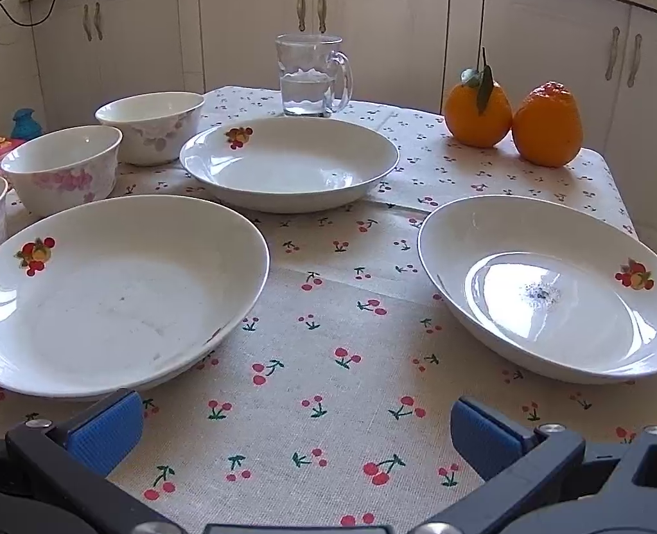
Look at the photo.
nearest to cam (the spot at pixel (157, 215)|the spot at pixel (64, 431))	The spot at pixel (64, 431)
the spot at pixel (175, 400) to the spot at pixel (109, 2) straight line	1.65 m
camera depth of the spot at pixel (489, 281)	0.29 m
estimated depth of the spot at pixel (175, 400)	0.21 m
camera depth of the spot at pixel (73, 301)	0.26 m
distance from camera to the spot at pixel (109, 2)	1.35 m
